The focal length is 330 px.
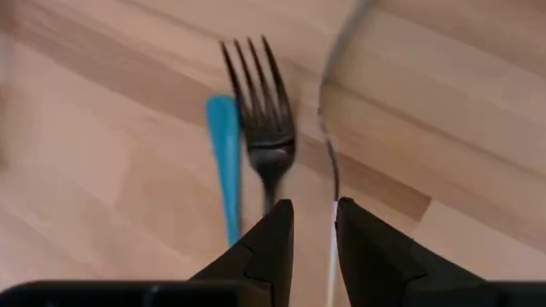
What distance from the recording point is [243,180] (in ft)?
0.546

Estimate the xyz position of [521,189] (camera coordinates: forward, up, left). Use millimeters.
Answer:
(125, -14, -98)

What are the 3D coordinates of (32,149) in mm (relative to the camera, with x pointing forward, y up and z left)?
(214, 2, 151)

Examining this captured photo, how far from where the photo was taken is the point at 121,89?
18.6cm

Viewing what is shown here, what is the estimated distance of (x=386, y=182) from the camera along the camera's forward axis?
0.469 ft

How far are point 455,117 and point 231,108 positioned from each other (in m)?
0.099

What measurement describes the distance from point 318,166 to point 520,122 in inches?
3.25

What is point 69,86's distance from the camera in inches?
7.80

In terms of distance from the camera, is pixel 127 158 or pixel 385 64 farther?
pixel 127 158

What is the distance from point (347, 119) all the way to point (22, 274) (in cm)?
24.1

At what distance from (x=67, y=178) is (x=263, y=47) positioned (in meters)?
0.147

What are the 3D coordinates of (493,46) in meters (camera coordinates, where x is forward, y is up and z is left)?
(0.124, 0.041, -0.085)

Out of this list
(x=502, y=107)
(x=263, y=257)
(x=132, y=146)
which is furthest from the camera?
(x=132, y=146)

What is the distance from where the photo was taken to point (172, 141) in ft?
0.584

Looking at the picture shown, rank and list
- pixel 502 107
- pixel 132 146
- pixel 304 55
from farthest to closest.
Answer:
1. pixel 132 146
2. pixel 304 55
3. pixel 502 107

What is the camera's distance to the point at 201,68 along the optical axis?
168 mm

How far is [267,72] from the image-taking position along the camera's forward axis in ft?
0.513

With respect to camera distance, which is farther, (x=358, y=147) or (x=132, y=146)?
(x=132, y=146)

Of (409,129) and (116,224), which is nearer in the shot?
(409,129)

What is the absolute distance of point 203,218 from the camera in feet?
0.579

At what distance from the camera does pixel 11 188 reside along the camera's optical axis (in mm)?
225

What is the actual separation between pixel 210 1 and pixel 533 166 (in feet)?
0.518

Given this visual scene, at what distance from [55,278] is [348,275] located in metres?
0.211
